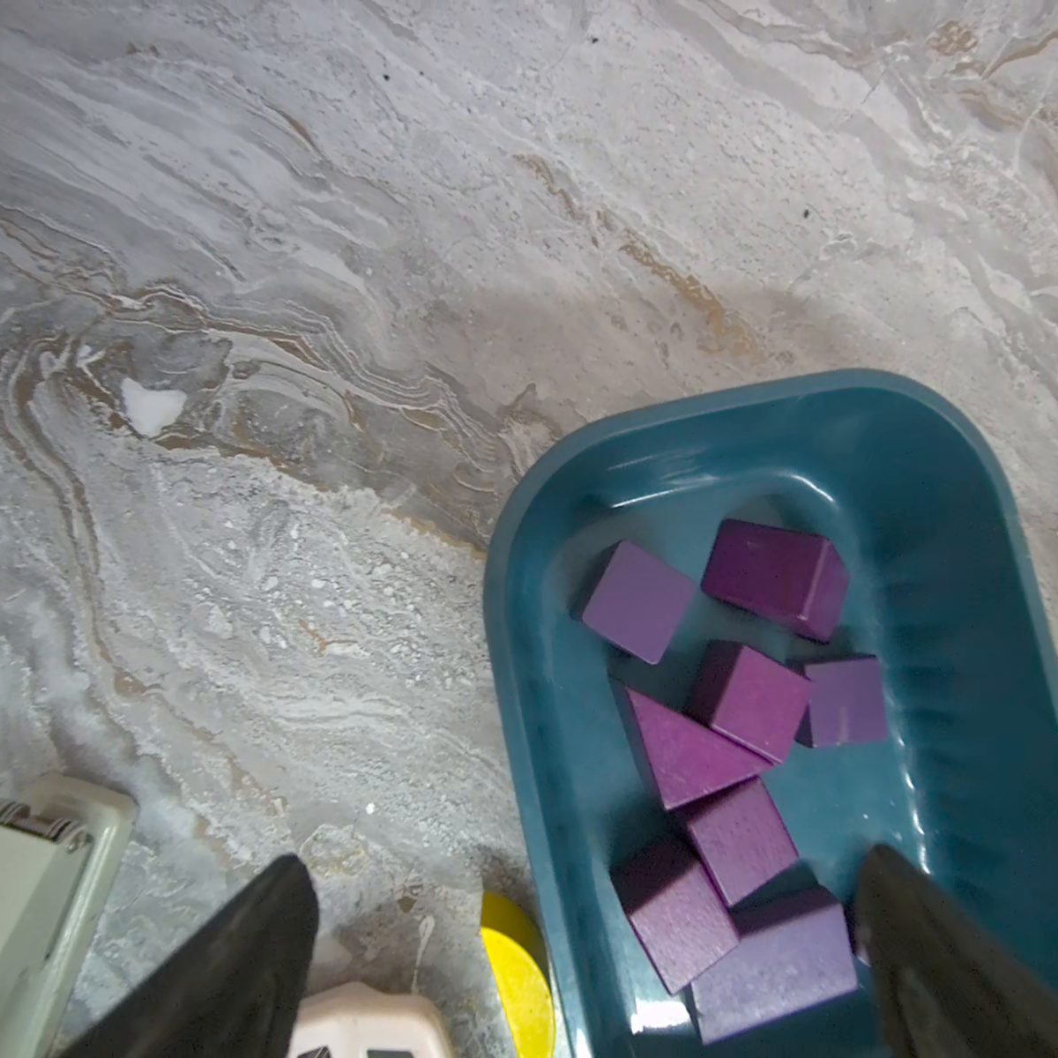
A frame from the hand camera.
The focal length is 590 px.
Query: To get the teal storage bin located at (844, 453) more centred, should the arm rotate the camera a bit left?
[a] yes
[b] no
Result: b
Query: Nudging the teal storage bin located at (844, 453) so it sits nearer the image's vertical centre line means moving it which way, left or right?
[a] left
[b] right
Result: a
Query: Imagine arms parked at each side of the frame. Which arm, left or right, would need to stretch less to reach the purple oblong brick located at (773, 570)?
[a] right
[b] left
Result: a
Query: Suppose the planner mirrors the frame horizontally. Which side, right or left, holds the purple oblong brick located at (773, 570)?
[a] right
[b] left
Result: b
